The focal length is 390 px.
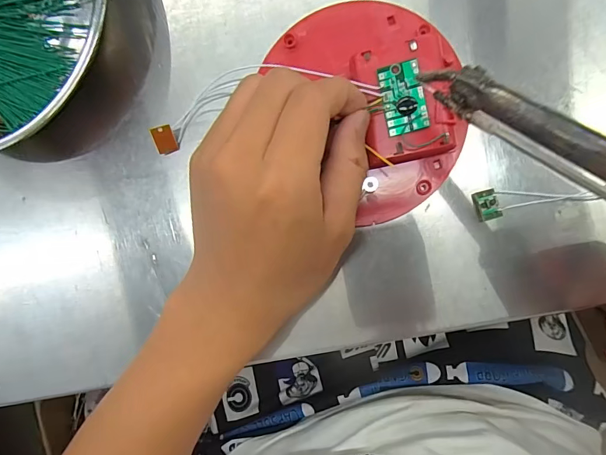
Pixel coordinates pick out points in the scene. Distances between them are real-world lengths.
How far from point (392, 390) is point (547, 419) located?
0.447 feet

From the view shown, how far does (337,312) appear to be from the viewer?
1.597 feet

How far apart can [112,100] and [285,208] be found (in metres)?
0.207

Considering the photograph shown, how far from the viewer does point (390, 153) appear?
0.700 ft

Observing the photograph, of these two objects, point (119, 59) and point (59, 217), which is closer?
point (59, 217)

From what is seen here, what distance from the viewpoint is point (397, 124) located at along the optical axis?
0.696 feet

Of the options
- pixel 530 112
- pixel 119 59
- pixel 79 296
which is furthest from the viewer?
pixel 119 59

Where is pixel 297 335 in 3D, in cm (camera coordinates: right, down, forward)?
(-0.6, 13.4, 47.3)

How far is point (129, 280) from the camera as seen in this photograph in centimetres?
26.6

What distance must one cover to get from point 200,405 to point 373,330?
0.308m

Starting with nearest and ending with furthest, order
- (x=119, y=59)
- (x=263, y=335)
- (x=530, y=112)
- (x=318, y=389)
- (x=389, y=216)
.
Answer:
1. (x=530, y=112)
2. (x=263, y=335)
3. (x=389, y=216)
4. (x=119, y=59)
5. (x=318, y=389)

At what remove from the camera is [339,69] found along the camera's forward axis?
0.234 m

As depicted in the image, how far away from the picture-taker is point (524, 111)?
14.6 centimetres

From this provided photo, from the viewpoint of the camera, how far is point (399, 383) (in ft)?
1.084

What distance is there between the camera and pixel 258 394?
365 millimetres

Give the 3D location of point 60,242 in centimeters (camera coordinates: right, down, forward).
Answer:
(-15.8, 1.1, 25.7)

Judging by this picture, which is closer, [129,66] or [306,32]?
[306,32]

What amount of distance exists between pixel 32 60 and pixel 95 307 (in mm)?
160

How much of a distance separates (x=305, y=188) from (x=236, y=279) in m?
0.055

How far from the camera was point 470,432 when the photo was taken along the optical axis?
0.285m

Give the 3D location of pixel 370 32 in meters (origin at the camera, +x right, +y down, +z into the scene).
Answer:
(0.038, -0.108, 0.232)

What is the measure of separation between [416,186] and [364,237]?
0.267 meters

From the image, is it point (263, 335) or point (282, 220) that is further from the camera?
point (263, 335)
